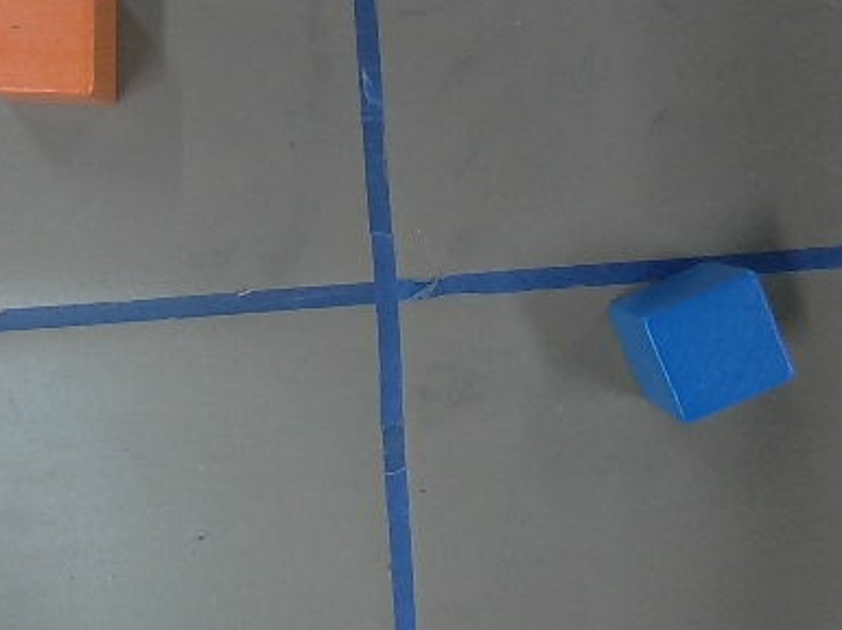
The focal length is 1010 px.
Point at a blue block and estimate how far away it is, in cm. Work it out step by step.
Location: (703, 342)
Edges: (675, 277), (729, 406)
Apparent size = sqrt((729 - 675)^2 + (406 - 277)^2) = 140 px
Actual size ≈ 6.0 cm
Depth = focal length * actual size / apparent size = 1010 * 6.0 / 140 = 43.3 cm
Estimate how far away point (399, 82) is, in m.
0.45
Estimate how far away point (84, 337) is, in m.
0.46
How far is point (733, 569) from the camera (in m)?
0.48
